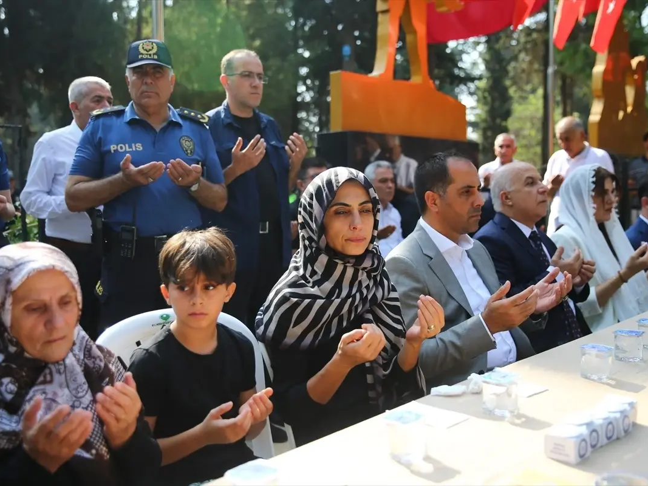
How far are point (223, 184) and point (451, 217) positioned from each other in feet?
3.82

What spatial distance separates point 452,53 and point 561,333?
14691 mm

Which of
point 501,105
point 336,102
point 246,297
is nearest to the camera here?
point 246,297

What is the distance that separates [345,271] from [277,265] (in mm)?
1733

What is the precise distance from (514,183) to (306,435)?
186 centimetres

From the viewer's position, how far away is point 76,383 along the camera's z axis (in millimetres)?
1444

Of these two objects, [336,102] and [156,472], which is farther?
[336,102]

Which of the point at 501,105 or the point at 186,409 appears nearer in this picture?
the point at 186,409

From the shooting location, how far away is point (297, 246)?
4638mm

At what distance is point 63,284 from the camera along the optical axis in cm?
139

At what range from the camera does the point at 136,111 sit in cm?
317

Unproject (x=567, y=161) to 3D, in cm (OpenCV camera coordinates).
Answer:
(256, -85, 696)

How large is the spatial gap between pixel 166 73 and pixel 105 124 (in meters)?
0.39

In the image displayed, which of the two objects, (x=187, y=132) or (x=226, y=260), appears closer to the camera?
(x=226, y=260)

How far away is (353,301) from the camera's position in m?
2.28

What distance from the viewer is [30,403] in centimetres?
135

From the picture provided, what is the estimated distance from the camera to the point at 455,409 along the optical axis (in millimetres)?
1755

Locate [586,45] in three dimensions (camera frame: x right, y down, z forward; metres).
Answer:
(5.62, -4.23, 14.18)

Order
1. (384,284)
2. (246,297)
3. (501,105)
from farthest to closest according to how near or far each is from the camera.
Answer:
1. (501,105)
2. (246,297)
3. (384,284)

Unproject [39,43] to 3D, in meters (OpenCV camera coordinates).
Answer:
(-5.78, -4.06, 13.31)

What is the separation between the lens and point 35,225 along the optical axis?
650 centimetres

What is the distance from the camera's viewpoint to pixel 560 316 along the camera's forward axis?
3.27 meters

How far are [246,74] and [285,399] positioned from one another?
2253 millimetres
